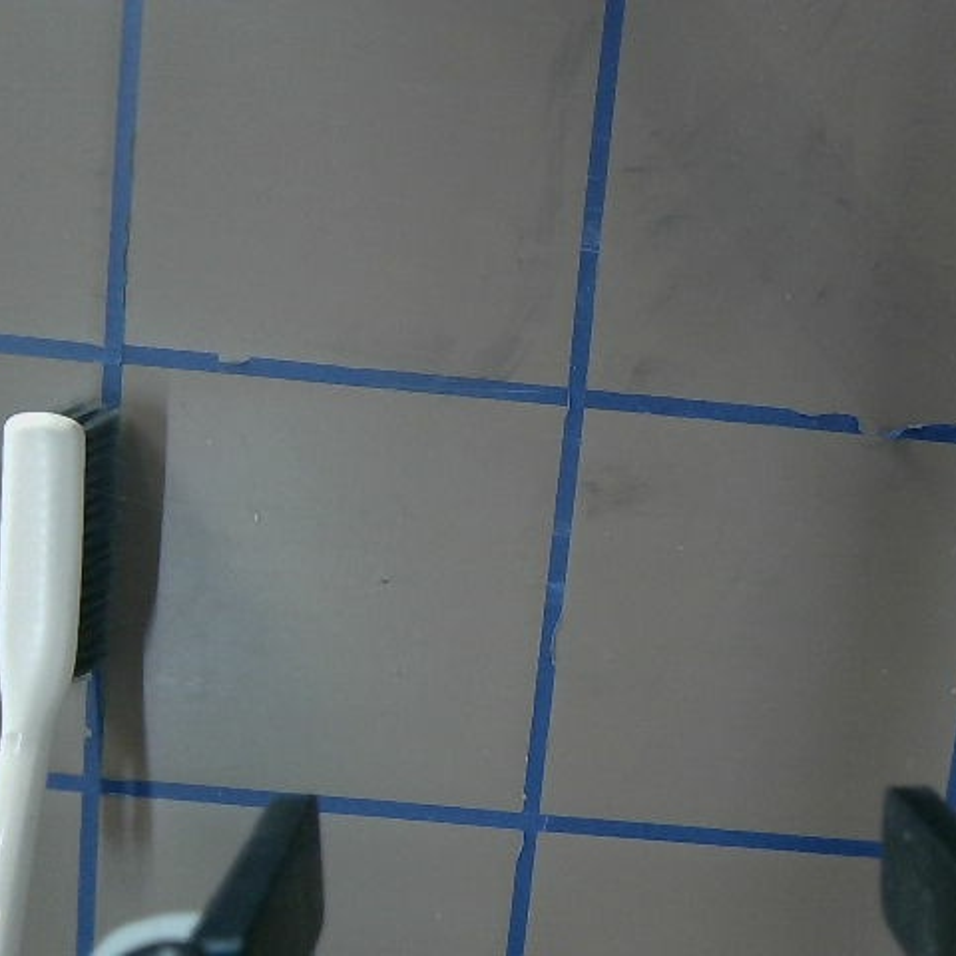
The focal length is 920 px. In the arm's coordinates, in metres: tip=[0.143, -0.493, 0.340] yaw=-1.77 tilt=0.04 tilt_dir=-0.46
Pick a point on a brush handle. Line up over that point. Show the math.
Brush handle: pixel (42, 447)
Spot straight below the gripper: (546, 550)
Offset right in the image ~ -0.237 m
Offset up in the image ~ 0.062 m
Image right, in the arm's axes = (cos(yaw), sin(yaw)) = (cos(-1.77), sin(-1.77)) = (-0.198, -0.980)
Image up, in the arm's axes = (-sin(yaw), cos(yaw)) = (0.980, -0.198)
Move = offset right * image right + offset up * image up = -0.237 * (-0.198, -0.980) + 0.062 * (0.980, -0.198) = (0.108, 0.220) m
New position = tip + move = (0.143, -0.493) + (0.108, 0.220) = (0.251, -0.273) m
Distance to move = sqrt(0.108**2 + 0.220**2) = 0.245 m
Lined up before moving (within 0.02 m)? 0.245 >= 0.02, so no
